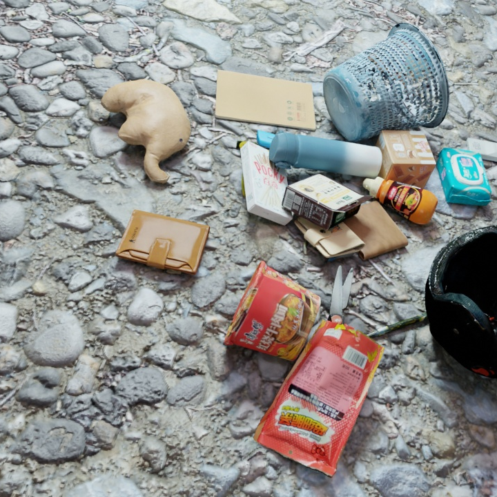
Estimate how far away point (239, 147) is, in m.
1.186
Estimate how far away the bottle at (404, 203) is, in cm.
123.1
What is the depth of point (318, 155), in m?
1.183
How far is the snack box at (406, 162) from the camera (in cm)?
128.0
